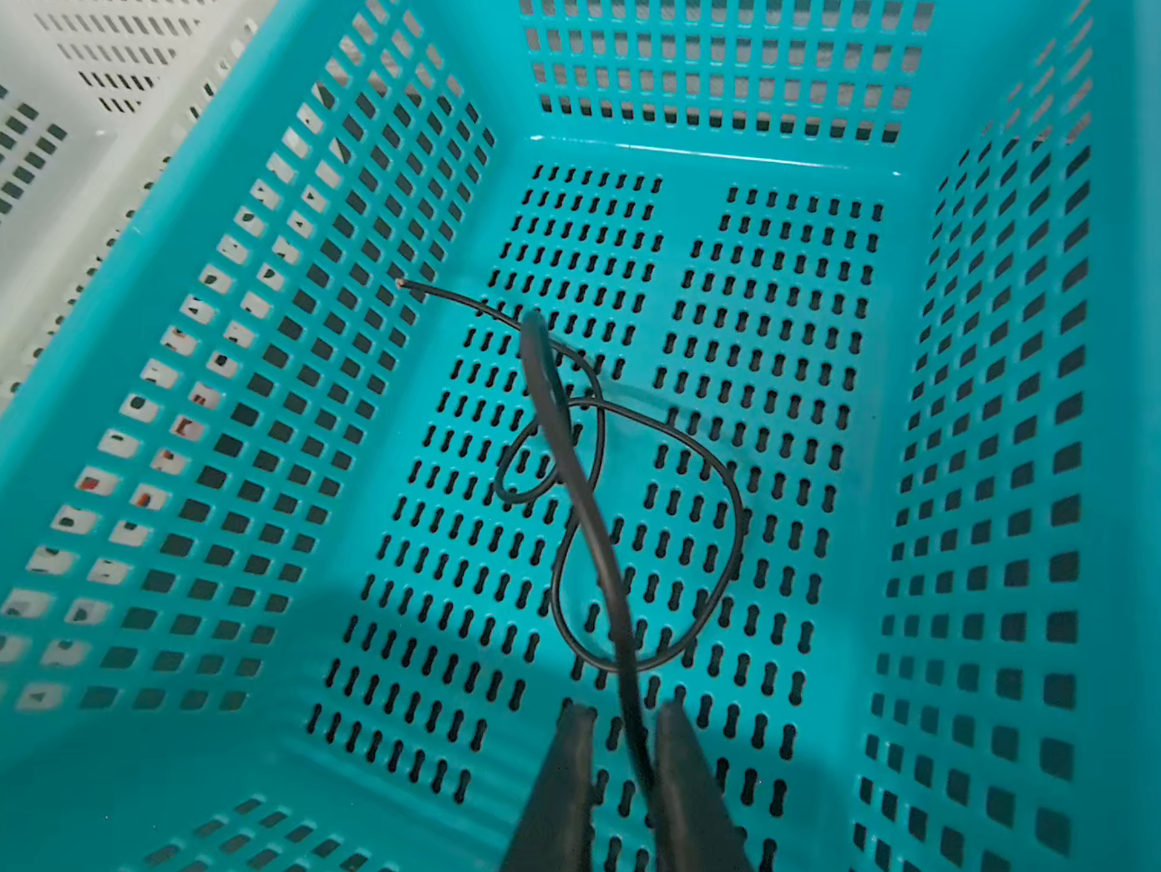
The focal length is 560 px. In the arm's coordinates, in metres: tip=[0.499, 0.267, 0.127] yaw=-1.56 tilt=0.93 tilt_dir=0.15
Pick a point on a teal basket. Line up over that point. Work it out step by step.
Teal basket: at (831, 171)
Where the gripper would land: (672, 719)
Offset right in the image ≈ 0.081 m
Offset up in the image ≈ 0.203 m
Image right, in the arm's axes = (cos(yaw), sin(yaw)) = (cos(-1.56), sin(-1.56)) = (0.011, -1.000)
Image up, in the arm's axes = (-sin(yaw), cos(yaw)) = (1.000, 0.011)
Move = offset right × image right + offset up × image up = 0.081 × (0.011, -1.000) + 0.203 × (1.000, 0.011) = (0.204, -0.079) m
Target = tip + move = (0.499, 0.267) + (0.204, -0.079) = (0.703, 0.188) m
Distance to move = √(0.204² + (-0.079)²) = 0.219 m
Lined up to begin with (within 0.02 m)? 0.219 ≥ 0.02, so no
